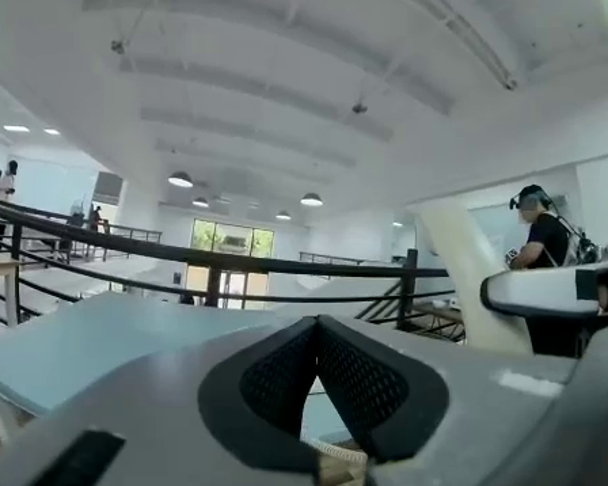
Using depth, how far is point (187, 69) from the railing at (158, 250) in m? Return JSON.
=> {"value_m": 3.66}
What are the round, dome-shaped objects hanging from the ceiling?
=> Pendant lamps
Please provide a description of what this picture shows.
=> A wide-angle view from a gripper shows its dark, textured fingers in front of a pale blue surface, with black railings, a person in dark clothing at the right, and a white ceiling with hanging lamps in a large, bright interior.
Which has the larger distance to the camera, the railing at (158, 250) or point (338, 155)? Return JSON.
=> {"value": "point (338, 155)"}
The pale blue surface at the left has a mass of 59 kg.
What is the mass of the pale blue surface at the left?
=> The mass of the pale blue surface at the left is 59 kg.
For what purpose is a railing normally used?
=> A railing is normally used to prevent people from falling over an edge and to provide support.
